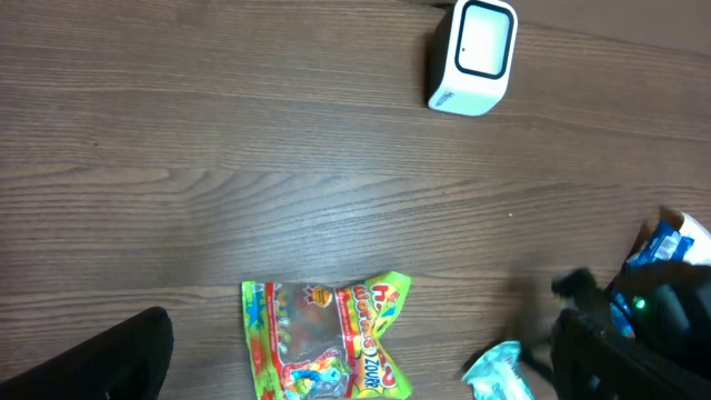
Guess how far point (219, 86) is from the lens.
About 41.3 cm.
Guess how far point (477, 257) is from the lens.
About 46.8 cm.
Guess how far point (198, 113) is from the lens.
About 40.1 cm.
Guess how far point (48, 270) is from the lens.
About 33.7 cm.
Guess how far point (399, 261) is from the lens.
About 43.7 cm.
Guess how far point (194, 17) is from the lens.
About 41.9 cm.
